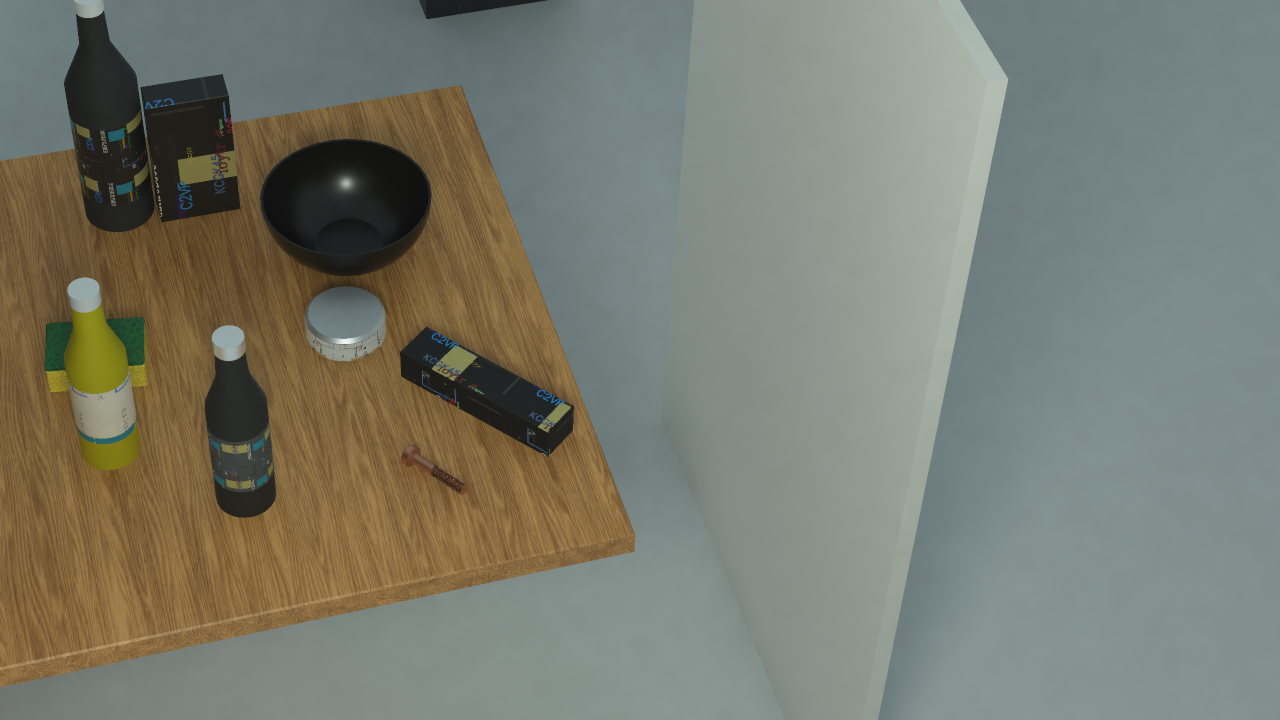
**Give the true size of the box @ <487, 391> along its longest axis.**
roughly 0.20 m

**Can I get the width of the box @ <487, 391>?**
roughly 0.06 m

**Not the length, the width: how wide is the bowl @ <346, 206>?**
roughly 0.18 m

